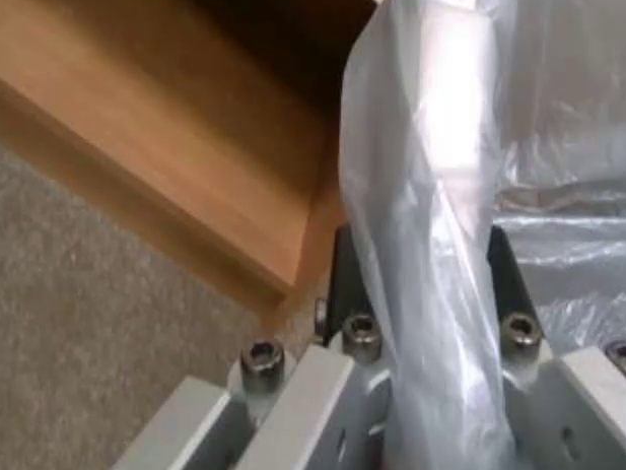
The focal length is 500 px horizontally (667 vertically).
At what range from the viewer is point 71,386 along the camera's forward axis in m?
0.377

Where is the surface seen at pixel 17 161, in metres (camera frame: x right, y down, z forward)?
(-0.236, -0.045, 0.422)

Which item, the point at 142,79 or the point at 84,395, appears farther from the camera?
the point at 142,79

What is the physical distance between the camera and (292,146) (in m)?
0.511

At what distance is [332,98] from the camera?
0.591 metres

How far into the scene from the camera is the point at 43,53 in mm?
396

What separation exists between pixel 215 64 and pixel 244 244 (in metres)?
0.156

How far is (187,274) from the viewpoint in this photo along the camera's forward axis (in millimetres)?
461

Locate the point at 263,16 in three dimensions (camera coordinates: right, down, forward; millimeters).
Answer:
(-57, -192, 578)

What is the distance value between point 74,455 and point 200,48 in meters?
0.290

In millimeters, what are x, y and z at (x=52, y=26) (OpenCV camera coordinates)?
(-206, -125, 409)

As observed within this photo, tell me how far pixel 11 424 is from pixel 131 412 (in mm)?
75

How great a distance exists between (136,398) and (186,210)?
0.114 meters

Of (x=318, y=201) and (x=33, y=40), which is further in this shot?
(x=318, y=201)

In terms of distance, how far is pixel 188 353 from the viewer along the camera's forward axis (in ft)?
1.428

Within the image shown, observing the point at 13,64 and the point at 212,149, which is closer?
the point at 13,64

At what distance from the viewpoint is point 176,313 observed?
1.453 ft

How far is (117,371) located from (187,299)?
0.248ft

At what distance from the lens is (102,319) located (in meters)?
0.409

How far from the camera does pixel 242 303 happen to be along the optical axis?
1.550ft

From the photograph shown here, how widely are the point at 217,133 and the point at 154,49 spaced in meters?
0.081
